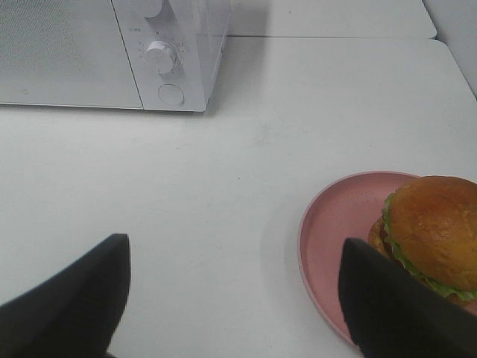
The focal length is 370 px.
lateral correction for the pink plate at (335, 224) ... right
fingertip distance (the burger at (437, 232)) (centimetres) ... 22.9
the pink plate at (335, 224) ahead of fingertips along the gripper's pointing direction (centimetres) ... 24.8
